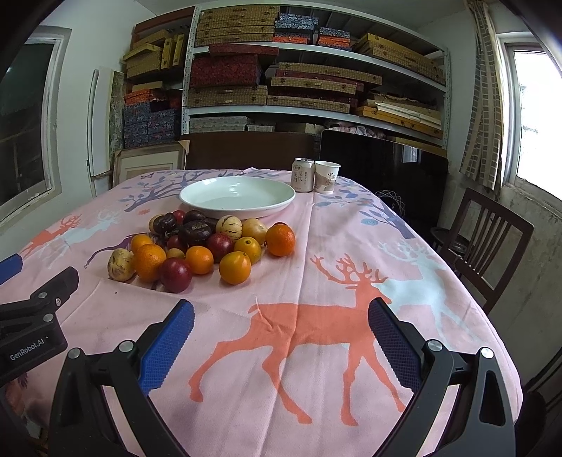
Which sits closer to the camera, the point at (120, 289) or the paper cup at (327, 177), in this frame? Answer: point at (120, 289)
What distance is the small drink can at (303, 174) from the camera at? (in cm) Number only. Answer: 57.0
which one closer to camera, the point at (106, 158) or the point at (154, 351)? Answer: point at (154, 351)
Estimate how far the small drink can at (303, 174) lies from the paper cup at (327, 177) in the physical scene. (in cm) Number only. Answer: 6.8
